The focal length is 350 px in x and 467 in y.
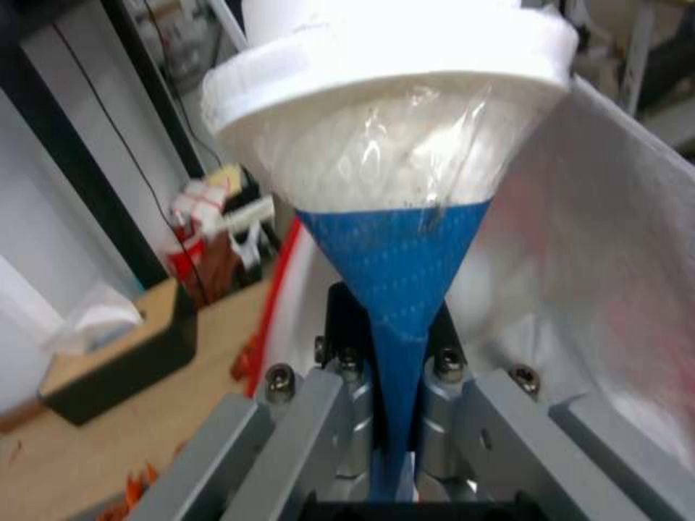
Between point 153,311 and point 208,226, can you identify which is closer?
point 153,311

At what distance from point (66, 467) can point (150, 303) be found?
0.768 feet

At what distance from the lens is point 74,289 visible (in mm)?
679

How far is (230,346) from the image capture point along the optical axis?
63.5 cm

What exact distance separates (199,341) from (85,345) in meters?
0.175

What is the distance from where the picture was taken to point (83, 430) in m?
0.610

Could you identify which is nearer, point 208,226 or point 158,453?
point 158,453

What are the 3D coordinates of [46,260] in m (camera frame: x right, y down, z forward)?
(-0.554, 0.004, 0.634)

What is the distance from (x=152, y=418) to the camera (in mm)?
585

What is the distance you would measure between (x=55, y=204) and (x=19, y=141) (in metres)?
0.096

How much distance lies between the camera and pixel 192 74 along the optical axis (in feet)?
4.965

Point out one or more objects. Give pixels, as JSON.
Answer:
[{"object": "takeout bag", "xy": [615, 239]}, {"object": "blue paper cup", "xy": [394, 279]}, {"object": "white lid", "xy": [392, 73]}]

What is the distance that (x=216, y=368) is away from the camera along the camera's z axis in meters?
0.612

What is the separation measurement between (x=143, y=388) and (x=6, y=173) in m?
0.361

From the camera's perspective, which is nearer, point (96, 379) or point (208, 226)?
point (96, 379)

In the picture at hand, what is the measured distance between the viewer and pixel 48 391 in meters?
0.564

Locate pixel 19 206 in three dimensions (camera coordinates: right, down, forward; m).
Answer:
(-0.576, -0.067, 0.605)

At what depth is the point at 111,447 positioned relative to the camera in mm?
572
